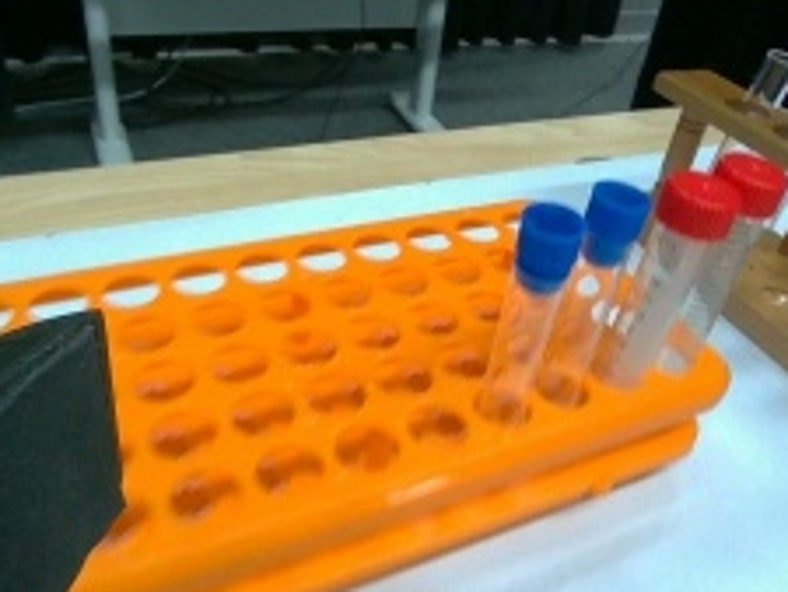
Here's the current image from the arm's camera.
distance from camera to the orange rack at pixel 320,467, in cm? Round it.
21 centimeters.
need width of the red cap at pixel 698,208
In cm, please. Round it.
2 centimeters.
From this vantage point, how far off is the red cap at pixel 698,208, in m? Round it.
0.20 meters.
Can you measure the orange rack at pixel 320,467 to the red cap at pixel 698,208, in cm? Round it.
12 centimeters.
